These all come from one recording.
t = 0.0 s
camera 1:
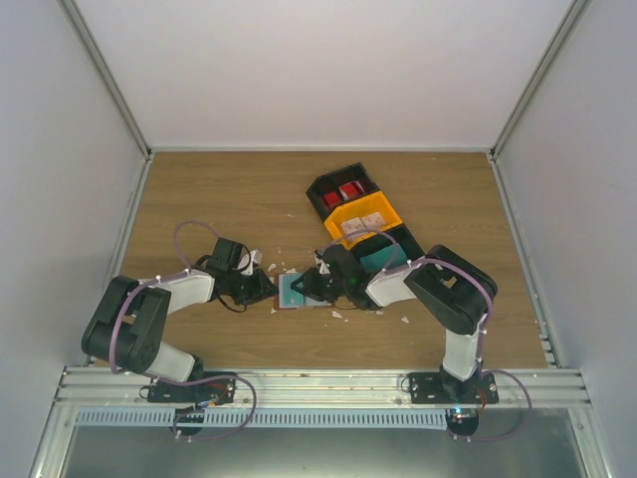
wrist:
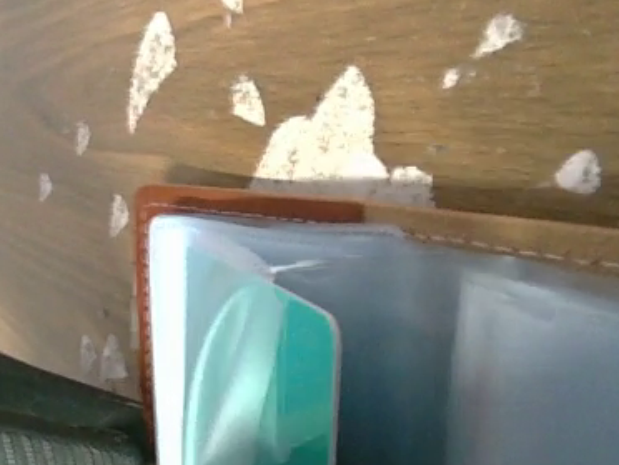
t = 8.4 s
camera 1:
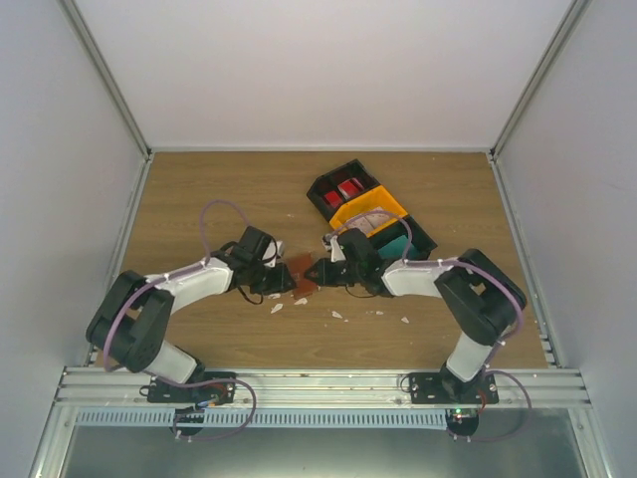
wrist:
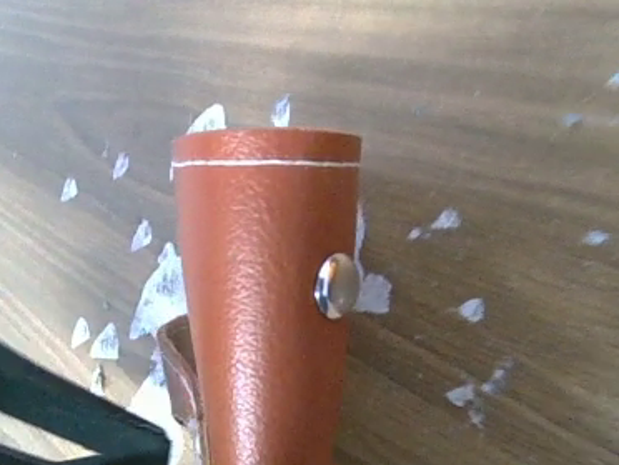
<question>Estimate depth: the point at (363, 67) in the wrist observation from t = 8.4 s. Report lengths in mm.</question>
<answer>146 mm.</answer>
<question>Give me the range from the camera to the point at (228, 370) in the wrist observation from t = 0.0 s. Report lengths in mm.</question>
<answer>99 mm.</answer>
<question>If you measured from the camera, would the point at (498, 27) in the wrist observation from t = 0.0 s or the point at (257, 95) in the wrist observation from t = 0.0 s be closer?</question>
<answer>The point at (498, 27) in the wrist observation from t = 0.0 s.</answer>
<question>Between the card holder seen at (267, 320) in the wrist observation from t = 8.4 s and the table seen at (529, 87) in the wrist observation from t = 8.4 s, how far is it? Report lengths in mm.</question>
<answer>78 mm.</answer>
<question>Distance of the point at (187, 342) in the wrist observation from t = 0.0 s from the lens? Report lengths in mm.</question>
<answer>114 mm.</answer>
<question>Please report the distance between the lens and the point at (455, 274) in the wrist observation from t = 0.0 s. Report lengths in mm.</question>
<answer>78 mm.</answer>
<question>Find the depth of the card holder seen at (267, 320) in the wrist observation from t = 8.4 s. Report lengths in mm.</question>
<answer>65 mm.</answer>
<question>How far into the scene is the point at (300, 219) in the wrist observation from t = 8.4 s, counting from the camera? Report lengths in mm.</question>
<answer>65 mm.</answer>
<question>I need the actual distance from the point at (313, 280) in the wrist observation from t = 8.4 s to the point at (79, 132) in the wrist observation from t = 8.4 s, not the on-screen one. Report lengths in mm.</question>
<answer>186 mm.</answer>
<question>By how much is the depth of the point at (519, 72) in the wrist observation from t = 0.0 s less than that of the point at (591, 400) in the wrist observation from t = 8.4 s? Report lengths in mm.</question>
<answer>34 mm.</answer>
